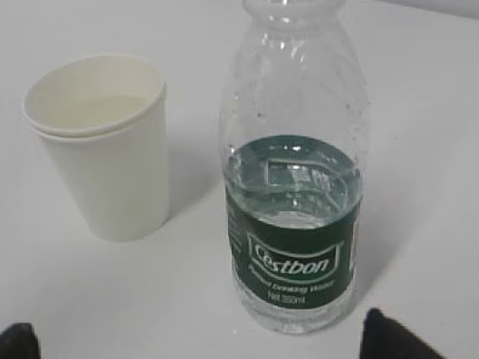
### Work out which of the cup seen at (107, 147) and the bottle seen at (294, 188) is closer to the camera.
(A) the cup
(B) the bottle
(B) the bottle

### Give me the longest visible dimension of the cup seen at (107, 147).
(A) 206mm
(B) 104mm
(B) 104mm

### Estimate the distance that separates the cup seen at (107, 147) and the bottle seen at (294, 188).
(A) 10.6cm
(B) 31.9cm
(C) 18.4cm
(A) 10.6cm

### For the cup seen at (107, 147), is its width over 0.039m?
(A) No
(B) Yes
(B) Yes

